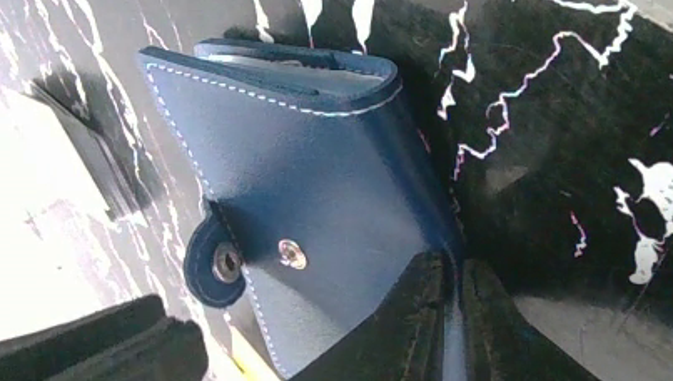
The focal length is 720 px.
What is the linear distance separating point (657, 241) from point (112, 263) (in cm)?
48.6

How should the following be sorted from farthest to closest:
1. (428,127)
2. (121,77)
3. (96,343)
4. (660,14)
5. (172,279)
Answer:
(172,279)
(121,77)
(96,343)
(428,127)
(660,14)

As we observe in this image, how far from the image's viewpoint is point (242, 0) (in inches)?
6.57

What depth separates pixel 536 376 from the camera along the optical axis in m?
0.081

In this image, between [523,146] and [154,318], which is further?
[154,318]

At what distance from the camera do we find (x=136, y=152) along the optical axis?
0.321 metres

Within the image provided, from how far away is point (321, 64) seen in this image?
0.143 m

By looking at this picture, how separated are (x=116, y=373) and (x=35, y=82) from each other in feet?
0.927

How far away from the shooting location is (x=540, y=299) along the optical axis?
0.439ft

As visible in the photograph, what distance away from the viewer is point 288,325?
0.203m

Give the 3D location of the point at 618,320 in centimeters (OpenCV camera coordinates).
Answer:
(4.8, 2.2, 11.8)

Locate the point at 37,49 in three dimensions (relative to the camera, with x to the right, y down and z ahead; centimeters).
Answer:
(-13.5, -6.5, 35.9)

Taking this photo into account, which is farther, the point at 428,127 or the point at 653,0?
the point at 428,127

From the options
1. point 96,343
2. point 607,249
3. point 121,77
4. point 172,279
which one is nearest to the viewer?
point 607,249

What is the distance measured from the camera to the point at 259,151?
0.156 meters

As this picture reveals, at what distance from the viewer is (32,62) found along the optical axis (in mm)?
387

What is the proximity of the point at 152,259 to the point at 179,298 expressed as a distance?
0.026 m

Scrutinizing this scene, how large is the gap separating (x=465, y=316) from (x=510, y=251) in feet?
0.052

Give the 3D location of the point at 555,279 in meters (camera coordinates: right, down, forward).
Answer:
(0.040, 0.016, 0.127)

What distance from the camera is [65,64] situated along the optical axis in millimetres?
332

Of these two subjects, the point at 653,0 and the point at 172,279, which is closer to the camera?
the point at 653,0
